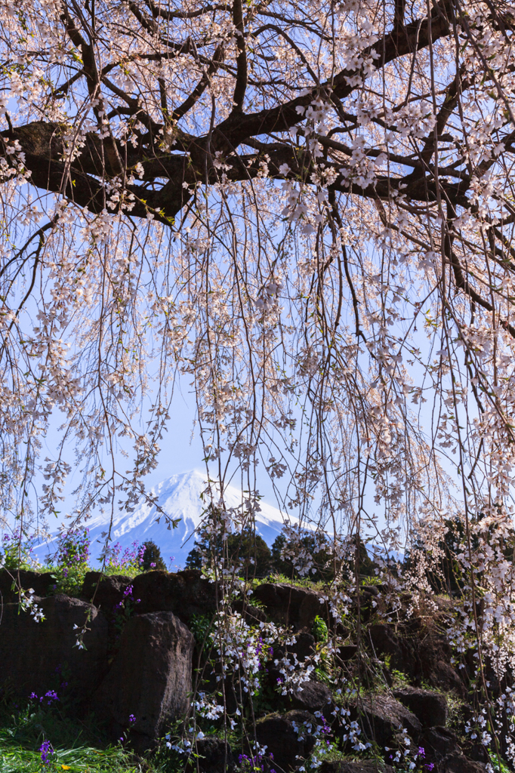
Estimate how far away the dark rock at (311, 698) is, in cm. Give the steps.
Opposite edges: (291, 696), (331, 696)
True size ~ 25.6 cm
Apparent size = 331 - 291 = 40 px
Focal length ~ 570 px
Depth = focal length * true size / apparent size = 570 * 25.6 / 40 = 364.8 cm
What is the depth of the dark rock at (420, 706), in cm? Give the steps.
Opposite edges: (394, 695), (446, 702)
True size ~ 35.6 cm
Apparent size = sqrt((446 - 394)**2 + (702 - 695)**2) = 52 px
Depth = focal length * true size / apparent size = 570 * 35.6 / 52 = 390.2 cm
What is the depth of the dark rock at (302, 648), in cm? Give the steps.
Opposite edges: (313, 637), (297, 658)
True size ~ 18.3 cm
Apparent size = sqrt((313 - 297)**2 + (658 - 637)**2) = 26 px
Depth = focal length * true size / apparent size = 570 * 18.3 / 26 = 401.2 cm
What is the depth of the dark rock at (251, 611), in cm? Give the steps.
Opposite edges: (232, 606), (266, 620)
True size ~ 25.6 cm
Apparent size = sqrt((266 - 232)**2 + (620 - 606)**2) = 37 px
Depth = focal length * true size / apparent size = 570 * 25.6 / 37 = 394.4 cm
